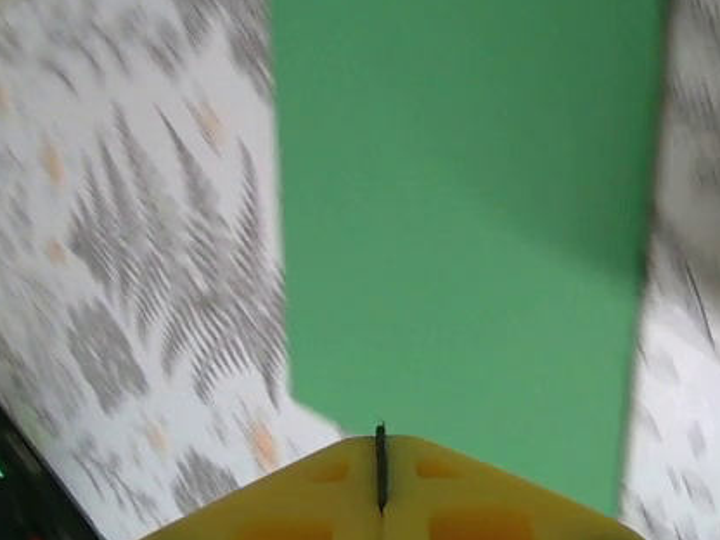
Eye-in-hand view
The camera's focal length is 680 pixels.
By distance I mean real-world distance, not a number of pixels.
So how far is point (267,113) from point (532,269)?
83 millimetres
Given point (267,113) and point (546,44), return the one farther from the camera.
point (267,113)
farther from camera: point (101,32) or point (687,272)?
point (101,32)
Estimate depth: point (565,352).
130 millimetres
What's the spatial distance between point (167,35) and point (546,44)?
126 millimetres
